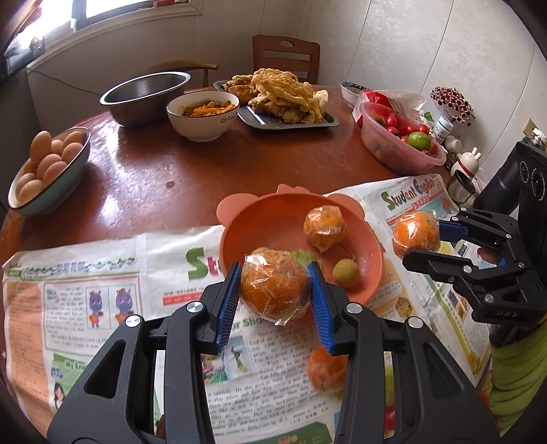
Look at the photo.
the small brown fruit seen at (346, 272) compared to the chair seen at (285, 58), nearer: The small brown fruit
distance from camera to the surface at (333, 336): 6.8 centimeters
distance from camera to the steel bowl seen at (147, 96): 24.9 centimeters
the surface at (445, 196) distance from the surface at (319, 287): 43.5 centimeters
farthest of the round brown table seen at (164, 178) and the newspaper seen at (103, 307): The round brown table
farther target (the surface at (445, 196), the surface at (214, 218)): The surface at (445, 196)
measured distance the steel bowl seen at (147, 96) to the round brown table seen at (164, 178): 15.3 centimeters
the chair seen at (285, 58) to the small brown fruit seen at (346, 272) dist: 113.6 centimeters
